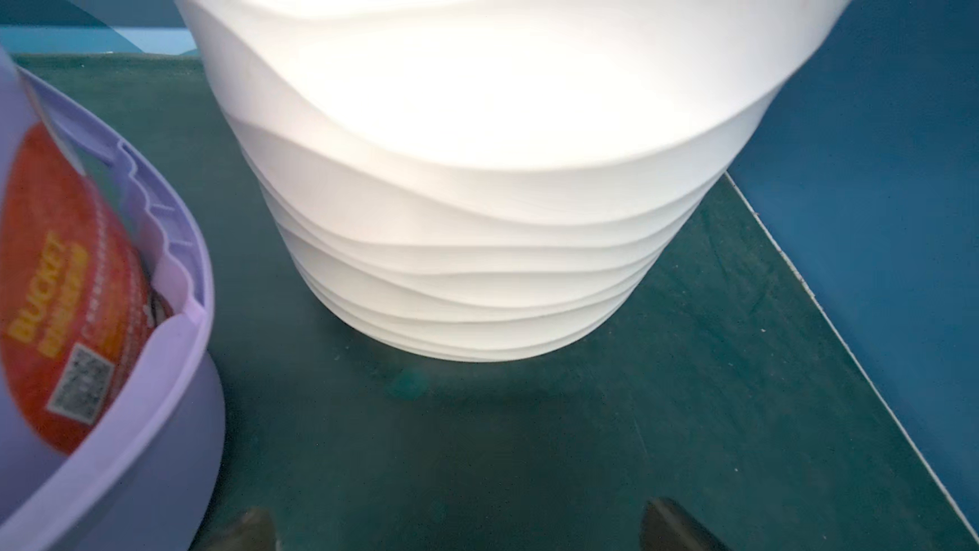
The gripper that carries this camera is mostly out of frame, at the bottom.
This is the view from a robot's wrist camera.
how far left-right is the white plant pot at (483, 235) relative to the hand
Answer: 0.8 cm right
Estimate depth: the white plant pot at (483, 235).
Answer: 11.5 cm
